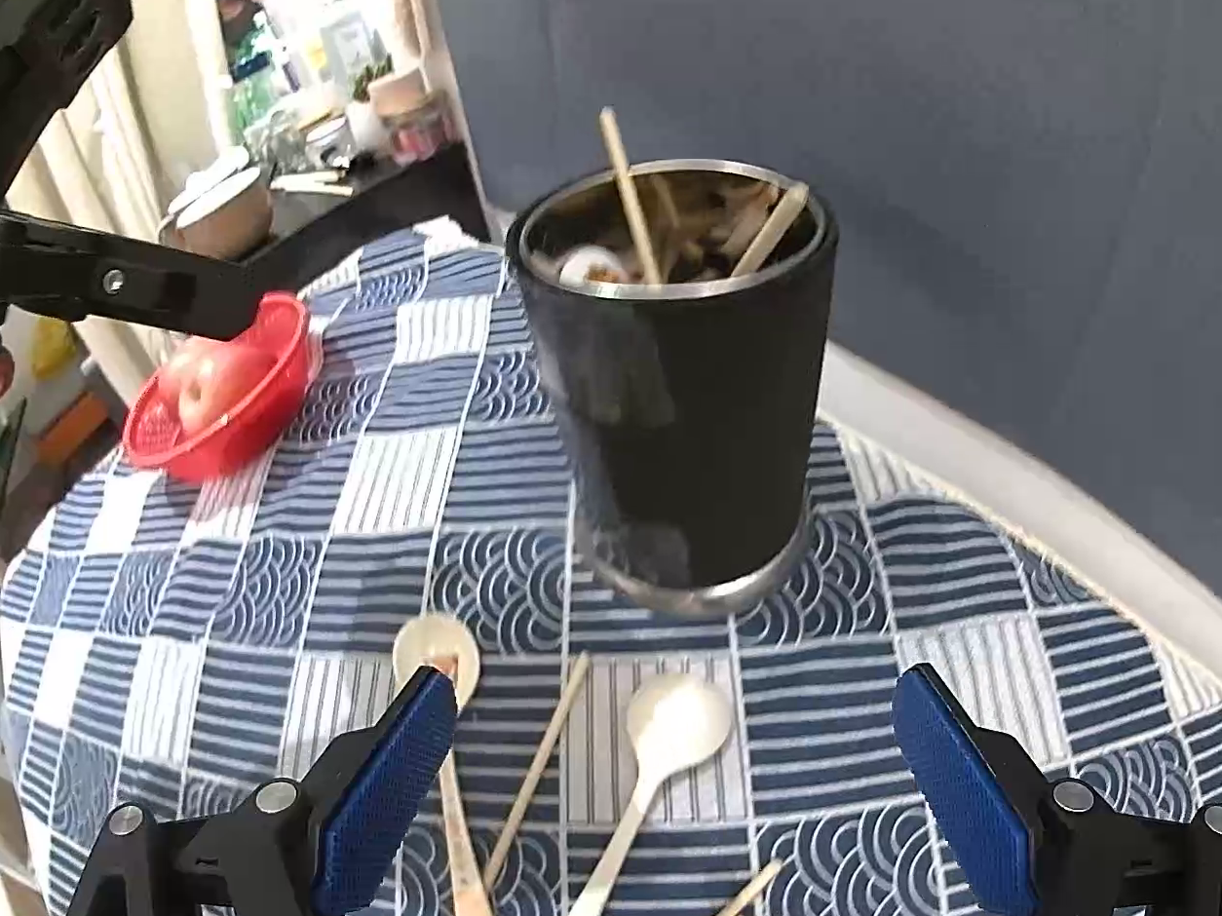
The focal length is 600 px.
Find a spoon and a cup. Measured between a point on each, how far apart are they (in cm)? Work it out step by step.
Spoon: at (676, 717), depth ≈ 23.5 cm
Cup: at (681, 392), depth ≈ 16.9 cm
Offset across the image ≈ 11.8 cm
Depth offset = 23.5 - 16.9 = 6.6 cm
Distance = √(offset across the image² + depth offset²) = √(11.8² + 6.6²) = 13.5 cm
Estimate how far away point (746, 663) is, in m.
0.249
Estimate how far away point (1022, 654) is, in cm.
23.5
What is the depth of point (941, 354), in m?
0.294
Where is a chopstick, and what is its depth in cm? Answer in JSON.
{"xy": [579, 669], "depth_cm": 25.1}
